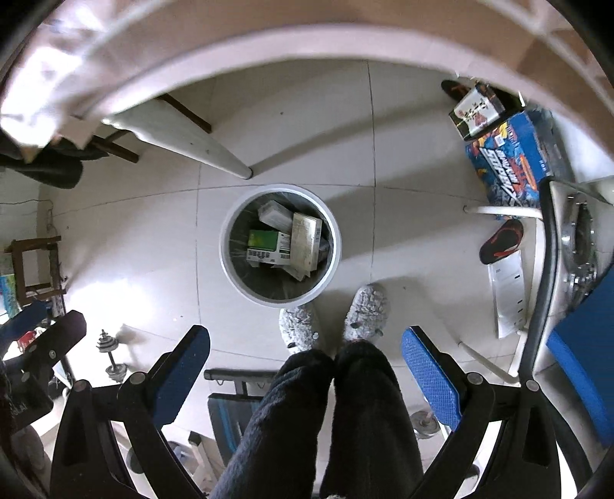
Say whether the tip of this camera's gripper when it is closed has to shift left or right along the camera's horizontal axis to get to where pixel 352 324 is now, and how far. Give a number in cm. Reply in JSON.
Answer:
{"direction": "right", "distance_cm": 13.1}

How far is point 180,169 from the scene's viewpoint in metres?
0.730

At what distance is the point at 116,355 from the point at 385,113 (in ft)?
5.332

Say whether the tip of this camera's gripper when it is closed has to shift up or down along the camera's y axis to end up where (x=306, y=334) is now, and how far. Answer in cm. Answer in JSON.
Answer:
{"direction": "down", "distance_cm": 17.9}

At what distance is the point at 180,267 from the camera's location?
0.767m

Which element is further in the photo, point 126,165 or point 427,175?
point 126,165

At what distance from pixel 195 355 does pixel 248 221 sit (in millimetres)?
436

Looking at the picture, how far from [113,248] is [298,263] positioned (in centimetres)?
89.4

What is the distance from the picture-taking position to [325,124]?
0.654 m

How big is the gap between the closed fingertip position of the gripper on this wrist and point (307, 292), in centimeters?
33.2

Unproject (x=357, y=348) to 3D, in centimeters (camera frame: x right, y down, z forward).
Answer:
(13.8, 23.8, 58.3)

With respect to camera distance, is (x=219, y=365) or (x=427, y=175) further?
(x=219, y=365)

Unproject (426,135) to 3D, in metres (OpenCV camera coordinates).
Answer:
(0.392, -0.398, 0.617)

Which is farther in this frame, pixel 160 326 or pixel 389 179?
pixel 160 326

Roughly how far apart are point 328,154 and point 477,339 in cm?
83.7

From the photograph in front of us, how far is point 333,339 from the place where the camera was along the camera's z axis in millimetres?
727

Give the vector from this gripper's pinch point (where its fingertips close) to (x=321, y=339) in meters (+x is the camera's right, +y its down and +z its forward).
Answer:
(0.046, 0.195, 0.517)

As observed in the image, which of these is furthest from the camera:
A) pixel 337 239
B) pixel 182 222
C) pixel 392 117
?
pixel 182 222

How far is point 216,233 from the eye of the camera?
735 mm

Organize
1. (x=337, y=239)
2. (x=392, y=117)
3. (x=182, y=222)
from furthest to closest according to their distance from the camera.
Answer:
(x=182, y=222) → (x=392, y=117) → (x=337, y=239)

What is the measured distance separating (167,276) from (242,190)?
434 millimetres

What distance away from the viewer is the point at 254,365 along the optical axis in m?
0.773

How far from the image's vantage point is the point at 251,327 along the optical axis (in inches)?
29.75

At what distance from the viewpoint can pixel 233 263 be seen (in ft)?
1.570

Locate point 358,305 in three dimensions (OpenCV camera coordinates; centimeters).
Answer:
(15.2, 13.4, 65.0)

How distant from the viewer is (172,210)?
749 millimetres

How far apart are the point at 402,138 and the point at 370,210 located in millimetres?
263
